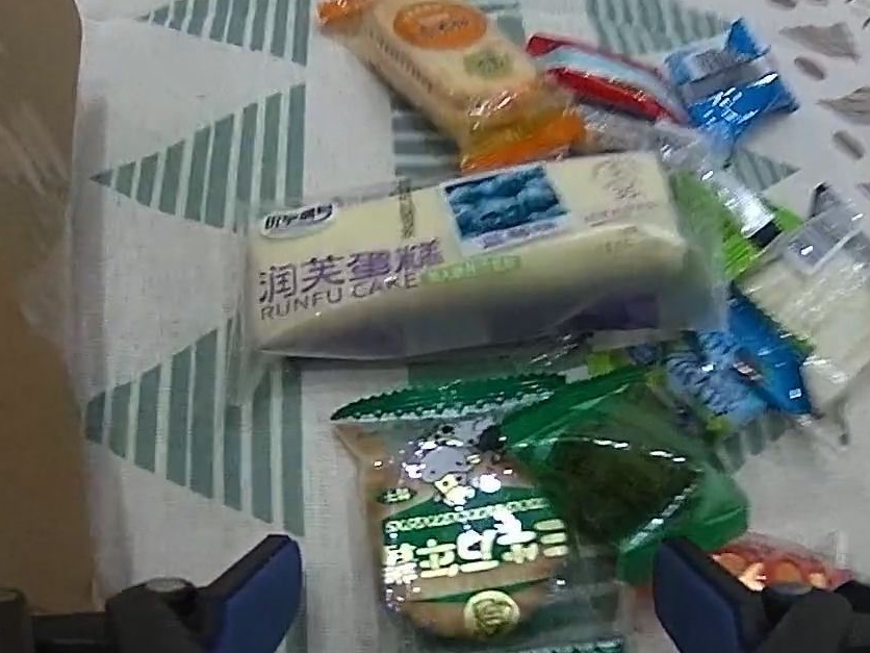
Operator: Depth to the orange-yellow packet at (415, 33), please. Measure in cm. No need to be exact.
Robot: roughly 25 cm
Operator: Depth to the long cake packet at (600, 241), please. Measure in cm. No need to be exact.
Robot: roughly 19 cm
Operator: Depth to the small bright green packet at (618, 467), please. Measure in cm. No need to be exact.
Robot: roughly 18 cm
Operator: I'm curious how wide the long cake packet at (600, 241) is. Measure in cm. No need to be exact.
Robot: roughly 5 cm
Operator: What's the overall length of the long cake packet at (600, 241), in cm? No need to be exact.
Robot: roughly 13 cm
